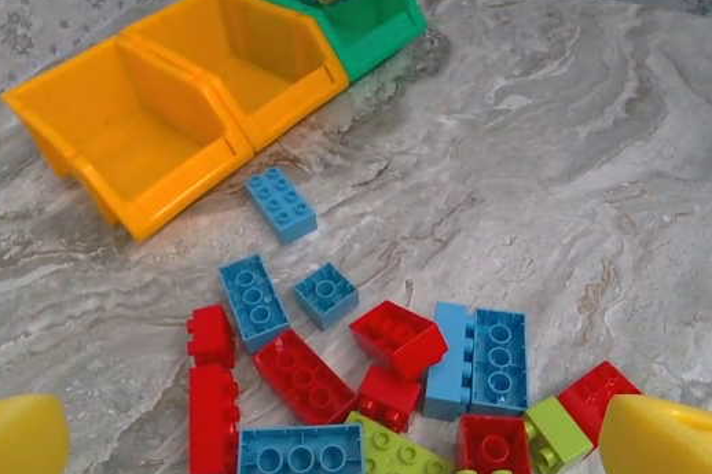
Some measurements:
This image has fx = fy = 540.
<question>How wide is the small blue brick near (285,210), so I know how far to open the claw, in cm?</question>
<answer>The physical width of the small blue brick near (285,210) comes out to 3 cm.</answer>
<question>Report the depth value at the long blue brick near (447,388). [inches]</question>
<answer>Seen from the camera, the long blue brick near (447,388) lies at a depth of 12 in.</answer>
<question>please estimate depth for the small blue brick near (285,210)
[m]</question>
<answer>The camera is separated from the small blue brick near (285,210) by 0.41 m.</answer>
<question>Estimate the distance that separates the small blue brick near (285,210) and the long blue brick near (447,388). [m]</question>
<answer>The 3D distance between the small blue brick near (285,210) and the long blue brick near (447,388) comes to 0.18 m.</answer>
